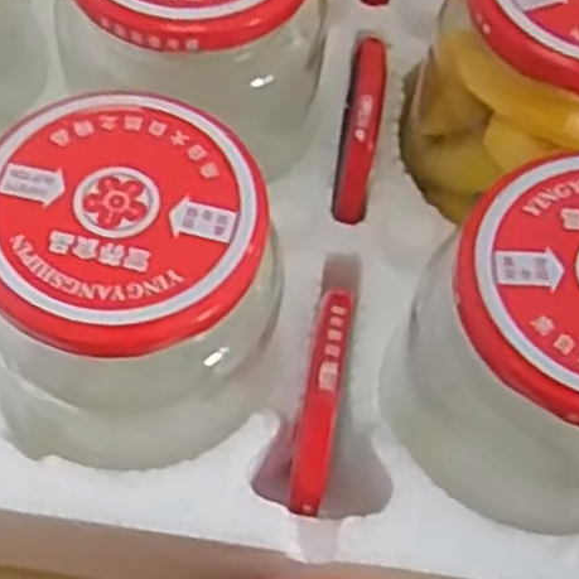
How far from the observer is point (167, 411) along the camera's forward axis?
26.2 cm

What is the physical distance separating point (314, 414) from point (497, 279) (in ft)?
0.218

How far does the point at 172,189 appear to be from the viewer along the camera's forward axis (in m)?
0.231

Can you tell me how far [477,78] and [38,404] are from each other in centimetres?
15.7

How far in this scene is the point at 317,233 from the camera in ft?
1.018

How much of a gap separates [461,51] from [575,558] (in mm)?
146

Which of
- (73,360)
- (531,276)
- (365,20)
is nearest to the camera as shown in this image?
(531,276)

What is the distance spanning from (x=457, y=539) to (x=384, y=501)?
2.1 cm

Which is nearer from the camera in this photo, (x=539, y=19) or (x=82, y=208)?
(x=82, y=208)

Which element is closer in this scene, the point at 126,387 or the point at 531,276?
the point at 531,276

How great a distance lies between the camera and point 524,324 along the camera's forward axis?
21.9 cm

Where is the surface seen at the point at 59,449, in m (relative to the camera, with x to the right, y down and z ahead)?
(-0.063, 0.044, 0.257)

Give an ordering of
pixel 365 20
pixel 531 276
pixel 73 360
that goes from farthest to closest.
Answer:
1. pixel 365 20
2. pixel 73 360
3. pixel 531 276

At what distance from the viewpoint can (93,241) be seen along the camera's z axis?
22.2 centimetres

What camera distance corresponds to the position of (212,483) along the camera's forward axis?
0.256 m

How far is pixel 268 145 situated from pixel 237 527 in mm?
131

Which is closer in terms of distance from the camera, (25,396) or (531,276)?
(531,276)

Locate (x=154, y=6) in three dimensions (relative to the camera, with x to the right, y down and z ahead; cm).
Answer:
(-3.7, -7.5, 26.4)

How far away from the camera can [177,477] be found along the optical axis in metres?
0.257

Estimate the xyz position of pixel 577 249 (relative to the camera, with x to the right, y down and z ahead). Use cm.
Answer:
(6.6, -0.9, 23.1)

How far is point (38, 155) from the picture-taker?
0.768 ft

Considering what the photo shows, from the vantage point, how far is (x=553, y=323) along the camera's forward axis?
220 millimetres

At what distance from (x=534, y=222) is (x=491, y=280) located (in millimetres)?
20
